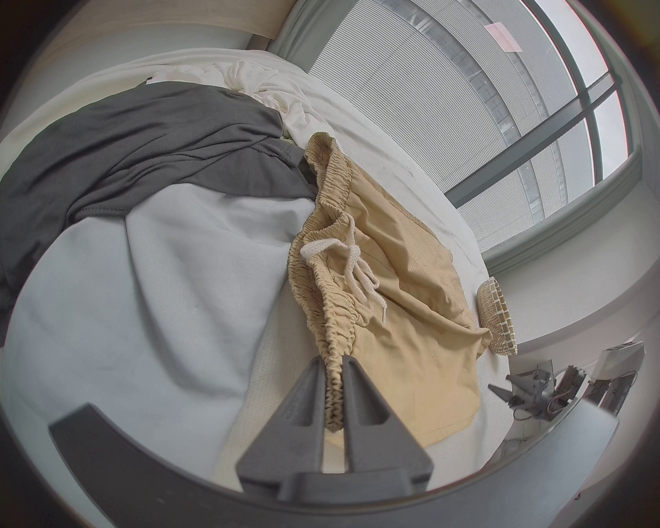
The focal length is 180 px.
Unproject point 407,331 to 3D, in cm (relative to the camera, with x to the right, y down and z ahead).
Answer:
(9.4, 8.1, 19.6)

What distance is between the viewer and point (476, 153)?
912 mm

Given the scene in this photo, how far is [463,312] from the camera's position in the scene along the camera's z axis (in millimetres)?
278

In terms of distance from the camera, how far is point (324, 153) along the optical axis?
18.8 cm

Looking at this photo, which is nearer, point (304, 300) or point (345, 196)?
point (304, 300)

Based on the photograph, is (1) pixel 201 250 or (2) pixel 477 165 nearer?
(1) pixel 201 250

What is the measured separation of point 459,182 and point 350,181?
4.900 feet

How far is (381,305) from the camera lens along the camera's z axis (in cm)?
16.9

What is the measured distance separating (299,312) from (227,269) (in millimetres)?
69

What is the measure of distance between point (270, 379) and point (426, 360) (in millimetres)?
200

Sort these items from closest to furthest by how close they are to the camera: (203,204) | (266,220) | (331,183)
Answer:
(203,204), (266,220), (331,183)

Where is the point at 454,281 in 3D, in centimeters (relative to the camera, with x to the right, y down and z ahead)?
(28.1, 3.9, 34.9)

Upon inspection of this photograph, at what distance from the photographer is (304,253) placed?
0.131 meters

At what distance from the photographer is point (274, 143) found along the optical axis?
16.2 cm

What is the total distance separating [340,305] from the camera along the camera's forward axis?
0.349 feet

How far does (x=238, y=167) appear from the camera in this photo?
0.427ft

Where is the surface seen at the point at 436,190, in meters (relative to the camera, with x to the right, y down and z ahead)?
(0.609, -0.416, 0.876)

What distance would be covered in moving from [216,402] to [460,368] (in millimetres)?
359

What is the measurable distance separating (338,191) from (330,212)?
0.026m

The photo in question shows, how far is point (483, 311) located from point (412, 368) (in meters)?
0.429

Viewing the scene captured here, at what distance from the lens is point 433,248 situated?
36.8 centimetres

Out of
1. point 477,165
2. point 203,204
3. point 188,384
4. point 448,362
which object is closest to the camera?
point 188,384

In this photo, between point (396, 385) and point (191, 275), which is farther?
point (396, 385)
